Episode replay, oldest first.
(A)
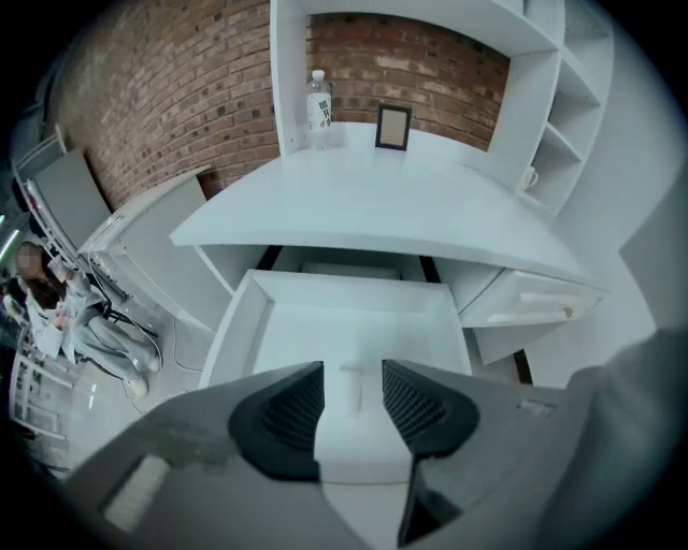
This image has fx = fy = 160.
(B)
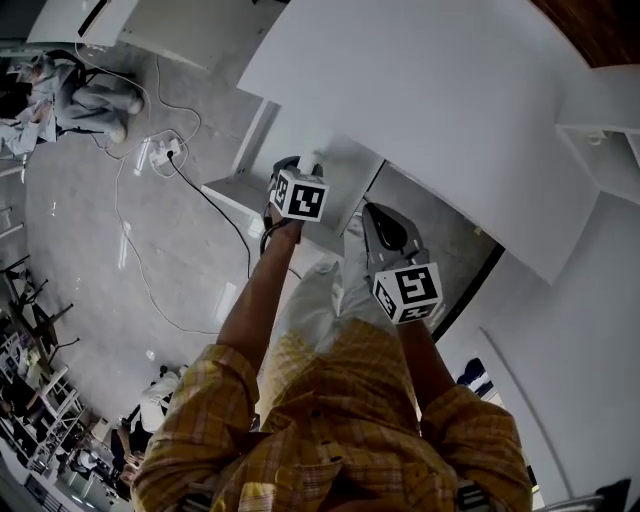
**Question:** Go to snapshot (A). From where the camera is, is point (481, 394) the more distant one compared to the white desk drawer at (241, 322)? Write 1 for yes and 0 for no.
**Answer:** 0

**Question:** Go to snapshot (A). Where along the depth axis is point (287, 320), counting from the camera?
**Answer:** 0.276m

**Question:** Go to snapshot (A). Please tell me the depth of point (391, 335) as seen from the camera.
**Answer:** 0.265m

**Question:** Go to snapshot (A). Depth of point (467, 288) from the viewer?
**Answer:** 0.209m

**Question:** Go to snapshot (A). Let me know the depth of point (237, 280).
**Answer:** 0.235m

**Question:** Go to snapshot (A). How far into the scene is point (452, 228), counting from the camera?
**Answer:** 0.127m

